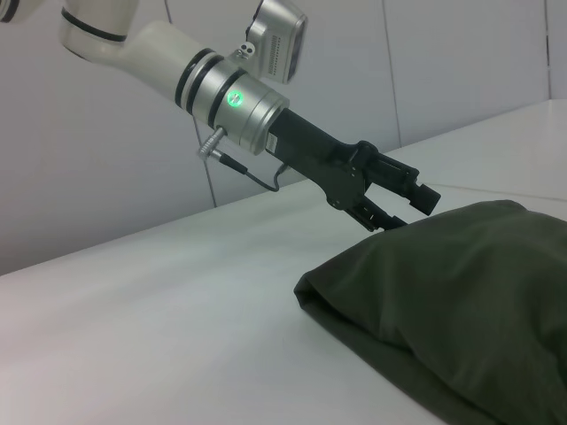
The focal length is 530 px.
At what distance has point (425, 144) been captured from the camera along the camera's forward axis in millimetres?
1035

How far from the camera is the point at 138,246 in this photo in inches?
29.31

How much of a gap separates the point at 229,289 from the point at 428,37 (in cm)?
75.6

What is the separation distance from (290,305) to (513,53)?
0.948 metres

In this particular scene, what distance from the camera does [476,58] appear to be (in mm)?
1123

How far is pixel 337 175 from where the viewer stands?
0.498 m

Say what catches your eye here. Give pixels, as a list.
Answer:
- shirt (452,301)

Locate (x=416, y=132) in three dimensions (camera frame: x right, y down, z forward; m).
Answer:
(0.260, -0.166, 1.097)

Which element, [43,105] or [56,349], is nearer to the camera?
[56,349]

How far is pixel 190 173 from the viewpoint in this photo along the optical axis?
90.2 cm

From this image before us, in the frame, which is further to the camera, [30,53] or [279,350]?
[30,53]

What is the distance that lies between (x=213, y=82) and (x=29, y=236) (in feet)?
1.566

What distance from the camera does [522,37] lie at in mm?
1163

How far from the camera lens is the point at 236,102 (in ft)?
1.609

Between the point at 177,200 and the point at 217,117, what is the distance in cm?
42.4

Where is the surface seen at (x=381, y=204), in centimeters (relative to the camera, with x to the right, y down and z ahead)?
(12.2, -1.3, 70.9)

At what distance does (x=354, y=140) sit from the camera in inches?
40.72

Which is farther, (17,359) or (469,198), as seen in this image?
(469,198)
